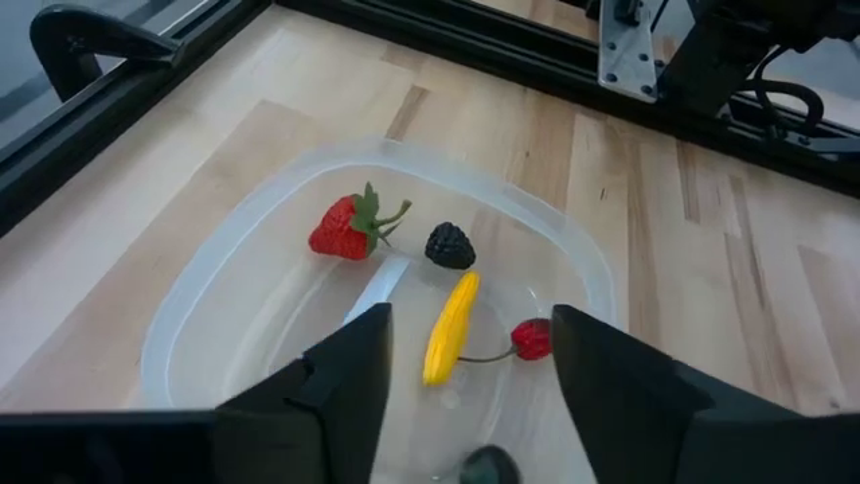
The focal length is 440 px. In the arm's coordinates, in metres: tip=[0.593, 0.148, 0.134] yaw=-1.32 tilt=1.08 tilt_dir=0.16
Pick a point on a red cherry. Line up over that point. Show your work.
Red cherry: pixel (532, 340)
Spot straight below the gripper: (416, 445)
Error right in the image ≈ 0.050 m
Error up in the image ≈ 0.043 m
Image right, in the arm's axes = (cos(yaw), sin(yaw)) = (cos(-1.32), sin(-1.32)) = (0.248, -0.969)
Image up, in the arm's axes = (-sin(yaw), cos(yaw)) = (0.969, 0.248)
Move = error right × image right + error up × image up = 0.050 × (0.248, -0.969) + 0.043 × (0.969, 0.248) = (0.054, -0.038) m
Goal = tip + move = (0.593, 0.148) + (0.054, -0.038) = (0.647, 0.110) m
Length of the move = √(0.054² + (-0.038)²) = 0.066 m
Lined up before moving (within 0.02 m)? 0.066 ≥ 0.02, so no
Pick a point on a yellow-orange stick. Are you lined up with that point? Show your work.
Yellow-orange stick: pixel (450, 327)
Spot straight below the gripper: (416, 445)
Error right in the image ≈ 0.011 m
Error up in the image ≈ 0.047 m
Image right, in the arm's axes = (cos(yaw), sin(yaw)) = (cos(-1.32), sin(-1.32)) = (0.248, -0.969)
Image up, in the arm's axes = (-sin(yaw), cos(yaw)) = (0.969, 0.248)
Move = error right × image right + error up × image up = 0.011 × (0.248, -0.969) + 0.047 × (0.969, 0.248) = (0.048, 0.001) m
Goal = tip + move = (0.593, 0.148) + (0.048, 0.001) = (0.641, 0.149) m
Length of the move = √(0.048² + 0.001²) = 0.048 m
Lined up (within 0.02 m)? 0.048 ≥ 0.02, so no
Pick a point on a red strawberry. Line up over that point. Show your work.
Red strawberry: pixel (347, 225)
Spot straight below the gripper: (416, 445)
Error right in the image ≈ -0.041 m
Error up in the image ≈ 0.084 m
Image right, in the arm's axes = (cos(yaw), sin(yaw)) = (cos(-1.32), sin(-1.32)) = (0.248, -0.969)
Image up, in the arm's axes = (-sin(yaw), cos(yaw)) = (0.969, 0.248)
Move = error right × image right + error up × image up = -0.041 × (0.248, -0.969) + 0.084 × (0.969, 0.248) = (0.071, 0.061) m
Goal = tip + move = (0.593, 0.148) + (0.071, 0.061) = (0.664, 0.209) m
Length of the move = √(0.071² + 0.061²) = 0.094 m
Lined up before moving (within 0.02 m)? 0.094 ≥ 0.02, so no
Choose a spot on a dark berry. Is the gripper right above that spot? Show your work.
Dark berry: pixel (450, 245)
Spot straight below the gripper: (416, 445)
Error right in the image ≈ 0.011 m
Error up in the image ≈ 0.090 m
Image right, in the arm's axes = (cos(yaw), sin(yaw)) = (cos(-1.32), sin(-1.32)) = (0.248, -0.969)
Image up, in the arm's axes = (-sin(yaw), cos(yaw)) = (0.969, 0.248)
Move = error right × image right + error up × image up = 0.011 × (0.248, -0.969) + 0.090 × (0.969, 0.248) = (0.090, 0.012) m
Goal = tip + move = (0.593, 0.148) + (0.090, 0.012) = (0.683, 0.160) m
Length of the move = √(0.090² + 0.012²) = 0.091 m
Lined up (within 0.02 m)? 0.091 ≥ 0.02, so no
